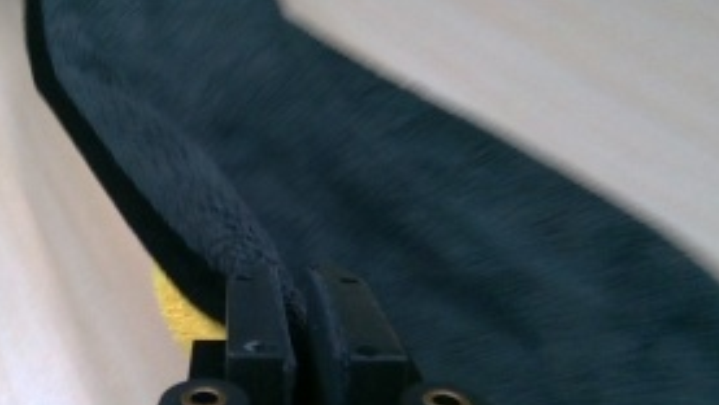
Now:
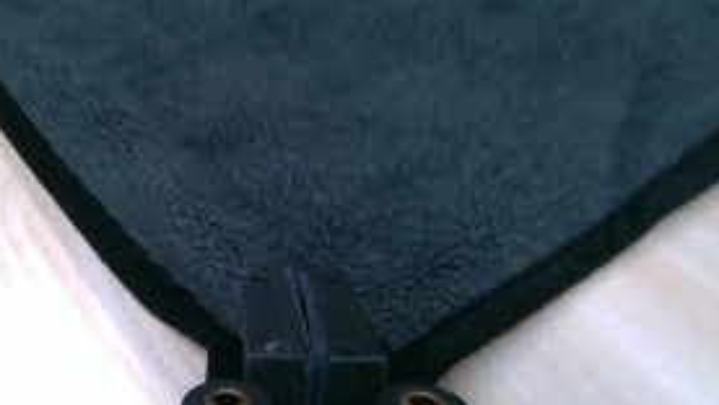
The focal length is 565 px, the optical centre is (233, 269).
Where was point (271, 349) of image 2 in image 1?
on the gripper
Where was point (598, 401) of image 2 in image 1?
out of view
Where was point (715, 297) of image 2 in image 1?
out of view
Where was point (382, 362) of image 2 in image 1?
on the gripper
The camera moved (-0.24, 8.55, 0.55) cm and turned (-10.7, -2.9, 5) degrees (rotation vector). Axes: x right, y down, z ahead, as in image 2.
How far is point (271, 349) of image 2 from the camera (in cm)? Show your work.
Same point in image 1: it moves with the camera, so can't triangulate
Estimated depth: about 8.0 cm
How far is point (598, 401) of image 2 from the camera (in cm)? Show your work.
Same point in image 1: out of view, so can't triangulate
Estimated depth: about 12.2 cm
